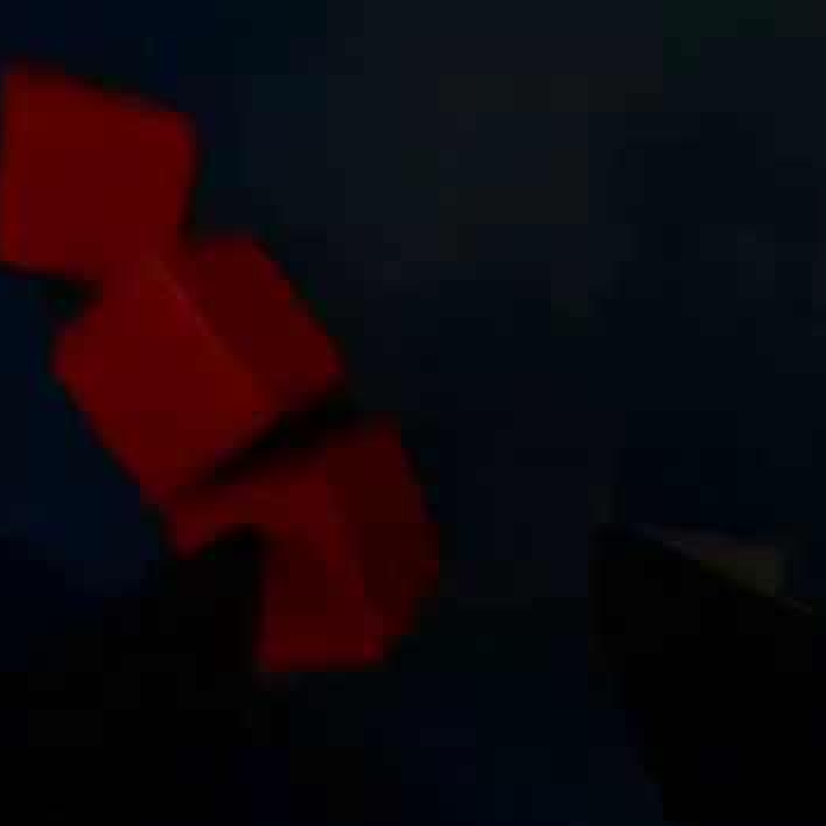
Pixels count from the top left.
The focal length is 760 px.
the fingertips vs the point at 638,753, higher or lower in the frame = higher
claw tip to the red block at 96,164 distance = 3.1 inches
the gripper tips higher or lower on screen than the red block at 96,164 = lower
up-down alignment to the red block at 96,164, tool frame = up: 2.1 inches
